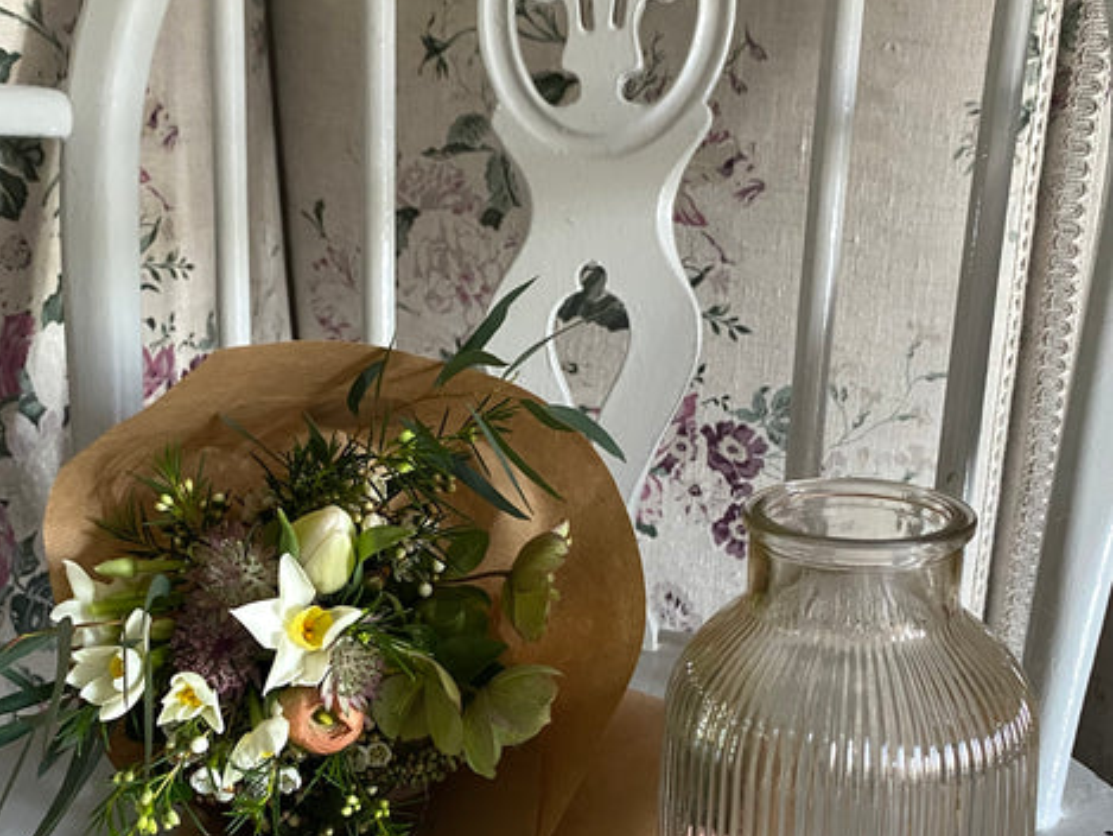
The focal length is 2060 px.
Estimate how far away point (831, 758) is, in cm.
55.2
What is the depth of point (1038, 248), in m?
0.855
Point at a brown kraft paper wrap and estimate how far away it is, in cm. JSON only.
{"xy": [473, 827], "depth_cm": 64.3}
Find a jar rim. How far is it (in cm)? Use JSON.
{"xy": [857, 504], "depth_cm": 58.9}
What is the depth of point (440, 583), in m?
0.634
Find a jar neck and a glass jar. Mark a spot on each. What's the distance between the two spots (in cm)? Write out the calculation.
Jar neck: pixel (857, 540), depth ~ 55.1 cm
Glass jar: pixel (848, 803), depth ~ 55.3 cm
Offset in the image plane ~ 7.1 cm
Depth offset = 55.3 - 55.1 = 0.2 cm
Distance = sqrt(offset in the image plane**2 + depth offset**2) = sqrt(7.1**2 + 0.2**2) = 7.1 cm
